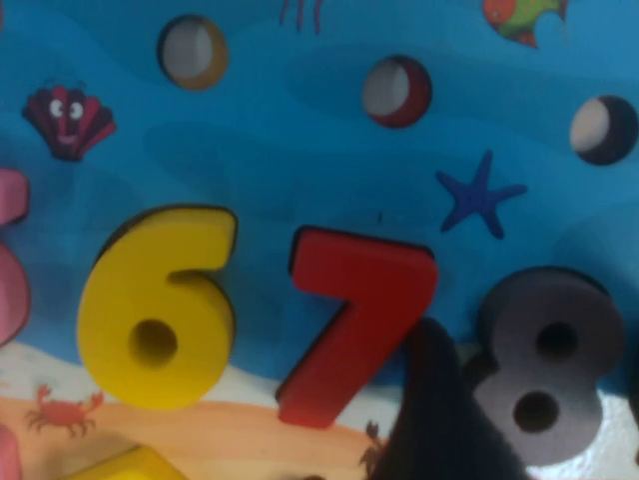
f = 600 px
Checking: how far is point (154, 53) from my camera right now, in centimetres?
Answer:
10.8 centimetres.
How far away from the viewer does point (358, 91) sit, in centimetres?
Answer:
11.0 centimetres.
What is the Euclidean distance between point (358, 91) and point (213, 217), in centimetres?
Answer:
3.5 centimetres.
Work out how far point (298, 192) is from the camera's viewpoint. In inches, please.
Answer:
4.5 inches.
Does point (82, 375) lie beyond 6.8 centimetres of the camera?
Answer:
Yes.
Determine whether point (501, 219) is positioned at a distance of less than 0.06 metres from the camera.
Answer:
No.
